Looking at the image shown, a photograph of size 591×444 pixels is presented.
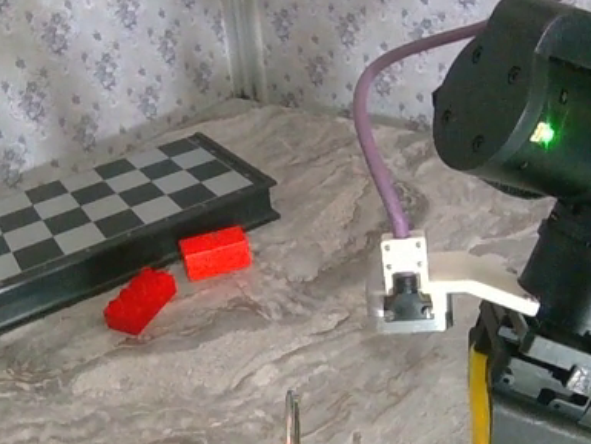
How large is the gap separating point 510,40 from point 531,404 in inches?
6.02

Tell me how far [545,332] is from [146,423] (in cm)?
28.2

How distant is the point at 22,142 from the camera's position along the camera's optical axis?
73.3 cm

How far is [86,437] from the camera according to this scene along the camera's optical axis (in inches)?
16.01

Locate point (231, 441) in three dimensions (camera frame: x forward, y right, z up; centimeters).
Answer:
(39.6, -4.3, -14.8)

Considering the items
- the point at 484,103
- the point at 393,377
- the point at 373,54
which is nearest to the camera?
the point at 484,103

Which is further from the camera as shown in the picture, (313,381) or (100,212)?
(100,212)

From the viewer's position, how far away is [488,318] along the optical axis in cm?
30.7

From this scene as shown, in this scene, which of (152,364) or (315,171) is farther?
(315,171)

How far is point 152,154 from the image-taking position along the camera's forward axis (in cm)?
70.4

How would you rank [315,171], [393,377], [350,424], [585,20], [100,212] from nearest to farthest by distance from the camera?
1. [585,20]
2. [350,424]
3. [393,377]
4. [100,212]
5. [315,171]

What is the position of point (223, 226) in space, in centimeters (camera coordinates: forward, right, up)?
(60.5, -7.3, -0.5)

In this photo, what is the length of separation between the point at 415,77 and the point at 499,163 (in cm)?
66.7

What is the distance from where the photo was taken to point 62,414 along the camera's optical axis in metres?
0.427

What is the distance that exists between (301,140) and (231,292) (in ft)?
1.066

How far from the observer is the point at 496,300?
272 millimetres

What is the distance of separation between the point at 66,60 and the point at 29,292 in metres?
0.363

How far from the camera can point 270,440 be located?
39.5 centimetres

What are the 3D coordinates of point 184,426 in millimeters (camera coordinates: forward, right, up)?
(409, -77, -143)

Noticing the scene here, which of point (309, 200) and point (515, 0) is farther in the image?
point (309, 200)

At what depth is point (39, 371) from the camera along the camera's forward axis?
467mm

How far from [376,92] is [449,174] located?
0.264 metres

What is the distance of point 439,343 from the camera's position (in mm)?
461
